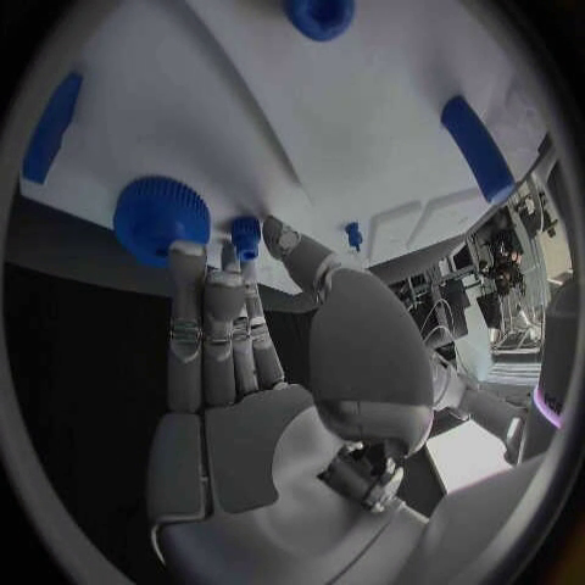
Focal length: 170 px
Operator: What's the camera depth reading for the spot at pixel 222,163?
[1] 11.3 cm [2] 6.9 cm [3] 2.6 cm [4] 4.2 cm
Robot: [2]
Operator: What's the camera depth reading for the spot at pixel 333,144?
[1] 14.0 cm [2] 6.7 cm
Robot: [2]
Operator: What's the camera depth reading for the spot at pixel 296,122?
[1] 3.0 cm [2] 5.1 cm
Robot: [2]
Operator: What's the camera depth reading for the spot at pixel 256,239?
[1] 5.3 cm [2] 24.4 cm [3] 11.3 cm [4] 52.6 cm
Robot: [3]
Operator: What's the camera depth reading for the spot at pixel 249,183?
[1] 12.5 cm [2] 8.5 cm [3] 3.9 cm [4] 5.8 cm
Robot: [2]
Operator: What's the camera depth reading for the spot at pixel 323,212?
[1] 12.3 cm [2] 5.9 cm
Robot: [1]
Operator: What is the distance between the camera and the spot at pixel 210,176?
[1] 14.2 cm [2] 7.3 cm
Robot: [2]
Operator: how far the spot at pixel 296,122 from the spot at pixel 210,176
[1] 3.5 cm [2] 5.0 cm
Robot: [2]
